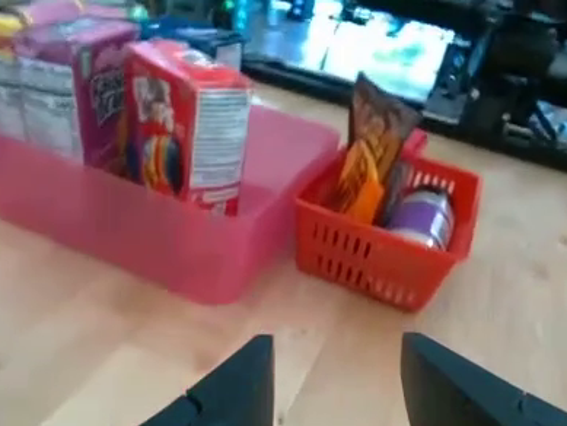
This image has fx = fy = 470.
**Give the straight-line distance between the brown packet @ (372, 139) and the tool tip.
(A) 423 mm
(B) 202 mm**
B

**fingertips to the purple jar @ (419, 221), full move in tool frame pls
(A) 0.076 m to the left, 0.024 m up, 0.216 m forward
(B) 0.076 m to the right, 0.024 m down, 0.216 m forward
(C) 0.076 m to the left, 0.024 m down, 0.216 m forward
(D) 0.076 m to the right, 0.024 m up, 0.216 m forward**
B

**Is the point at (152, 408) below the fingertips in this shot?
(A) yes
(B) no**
A

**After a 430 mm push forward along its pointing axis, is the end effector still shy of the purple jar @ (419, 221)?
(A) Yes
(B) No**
B

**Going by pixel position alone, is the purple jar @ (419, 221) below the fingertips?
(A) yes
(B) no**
B

